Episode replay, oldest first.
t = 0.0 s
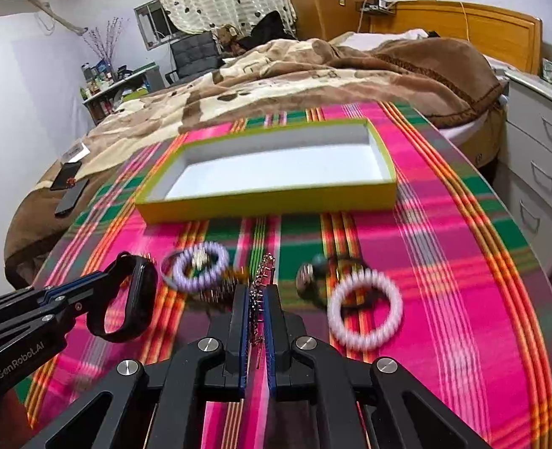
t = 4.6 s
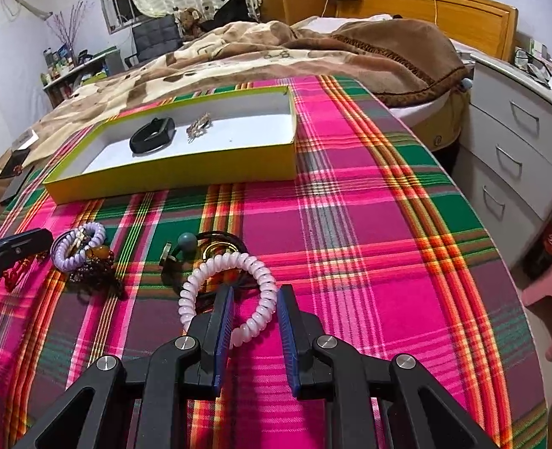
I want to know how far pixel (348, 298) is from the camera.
About 13 cm
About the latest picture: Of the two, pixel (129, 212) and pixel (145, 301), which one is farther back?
Pixel (129, 212)
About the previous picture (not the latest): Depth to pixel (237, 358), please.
About 7 cm
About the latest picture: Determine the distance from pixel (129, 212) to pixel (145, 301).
About 10 cm
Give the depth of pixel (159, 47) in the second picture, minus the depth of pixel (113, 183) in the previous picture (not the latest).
143 cm
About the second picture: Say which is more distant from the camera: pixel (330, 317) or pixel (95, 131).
Pixel (95, 131)
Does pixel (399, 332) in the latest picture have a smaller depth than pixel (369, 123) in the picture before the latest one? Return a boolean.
True
